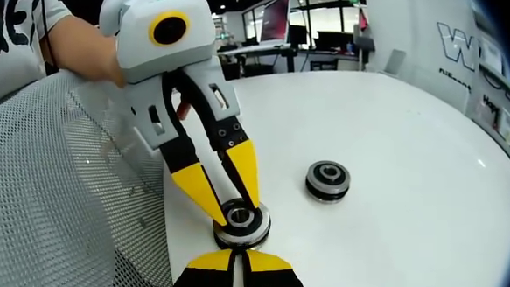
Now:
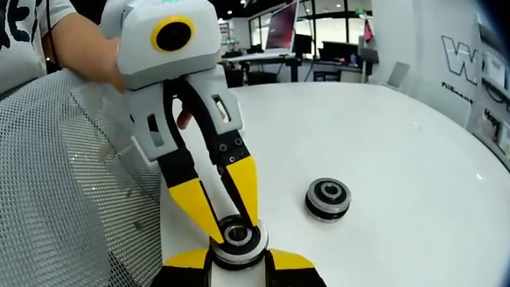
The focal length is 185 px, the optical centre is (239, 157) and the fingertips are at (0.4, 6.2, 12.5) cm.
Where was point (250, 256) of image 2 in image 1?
[253, 237]
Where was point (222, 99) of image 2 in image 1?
[219, 88]
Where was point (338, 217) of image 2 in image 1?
[338, 198]
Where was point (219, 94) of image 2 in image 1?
[216, 83]
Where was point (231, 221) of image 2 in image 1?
[233, 205]
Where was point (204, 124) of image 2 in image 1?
[203, 112]
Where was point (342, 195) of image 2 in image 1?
[341, 176]
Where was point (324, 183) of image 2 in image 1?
[323, 165]
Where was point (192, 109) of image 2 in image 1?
[190, 99]
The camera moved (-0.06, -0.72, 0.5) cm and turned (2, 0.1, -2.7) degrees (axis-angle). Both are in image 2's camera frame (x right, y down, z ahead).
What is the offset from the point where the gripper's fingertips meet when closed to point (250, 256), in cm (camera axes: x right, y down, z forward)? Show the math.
Match in image 1: (253, 237)
Lens distortion: too large to triangulate
Depth ≈ 10.8 cm
Right of the camera ≈ 0.8 cm
Down from the camera ≈ 6.4 cm
Offset = (right, down, depth) − fingertips = (0.8, 6.4, 10.8) − (0.4, 6.2, 12.5) = (0.4, 0.2, -1.7) cm
Is that point where the fingertips would close? yes
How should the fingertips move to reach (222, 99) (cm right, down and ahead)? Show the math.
Match in image 1: (219, 88)
Lens distortion: small
With the camera's turn undone = (219, 88) rotated by (-2, -0.1, 2.7) degrees = (222, 94)
Disparity in y = 94 − 99 = -5 px, too small to triangulate
Depth ≈ 13.2 cm
Right of the camera ≈ -1.2 cm
Down from the camera ≈ -4.3 cm
Offset = (right, down, depth) − fingertips = (-1.2, -4.3, 13.2) − (0.4, 6.2, 12.5) = (-1.6, -10.5, 0.7) cm
Is that point where the fingertips would close? no
